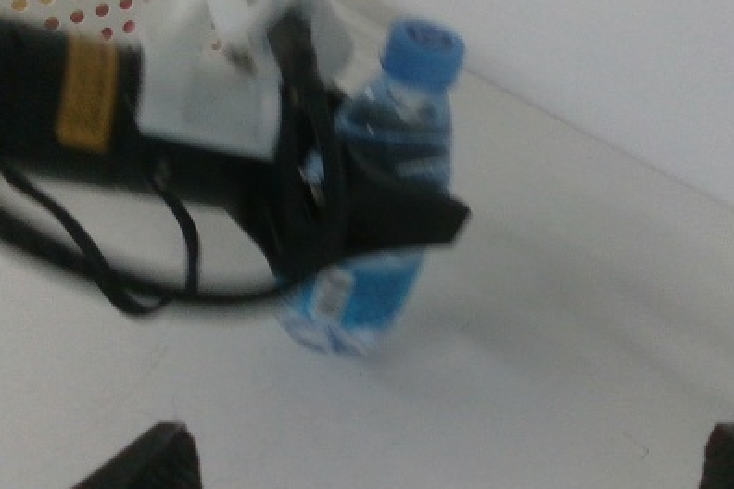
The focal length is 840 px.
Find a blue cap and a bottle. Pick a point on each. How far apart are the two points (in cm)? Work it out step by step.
Blue cap: at (423, 49), depth ≈ 31.6 cm
Bottle: at (341, 310), depth ≈ 38.0 cm
Gap across the image ≈ 10.9 cm
Depth gap = 38.0 − 31.6 = 6.4 cm
Total distance = √(gap across the image² + depth gap²) = √(10.9² + 6.4²) = 12.6 cm
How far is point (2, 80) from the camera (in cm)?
27.1
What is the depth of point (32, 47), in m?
0.275
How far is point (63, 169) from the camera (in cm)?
28.4
